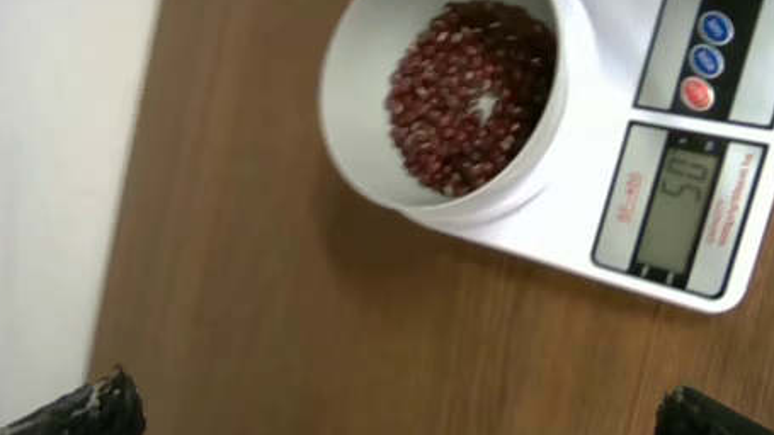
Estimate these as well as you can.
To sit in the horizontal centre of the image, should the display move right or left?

Left.

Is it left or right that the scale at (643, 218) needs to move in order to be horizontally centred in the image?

Left.

